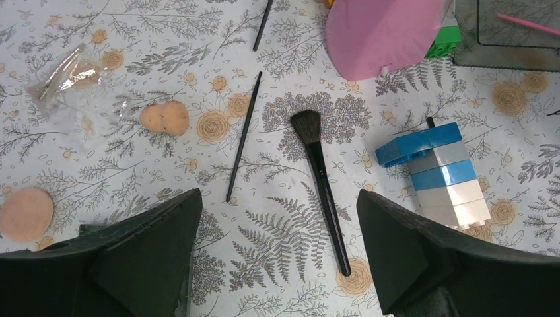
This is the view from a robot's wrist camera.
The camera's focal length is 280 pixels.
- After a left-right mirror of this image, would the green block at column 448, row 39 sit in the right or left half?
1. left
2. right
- 1
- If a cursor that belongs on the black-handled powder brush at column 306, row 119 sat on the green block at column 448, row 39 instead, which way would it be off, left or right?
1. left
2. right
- 2
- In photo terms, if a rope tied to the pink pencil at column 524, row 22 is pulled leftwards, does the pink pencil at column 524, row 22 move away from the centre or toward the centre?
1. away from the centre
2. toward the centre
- 2
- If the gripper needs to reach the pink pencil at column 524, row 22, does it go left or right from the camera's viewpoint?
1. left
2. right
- 2
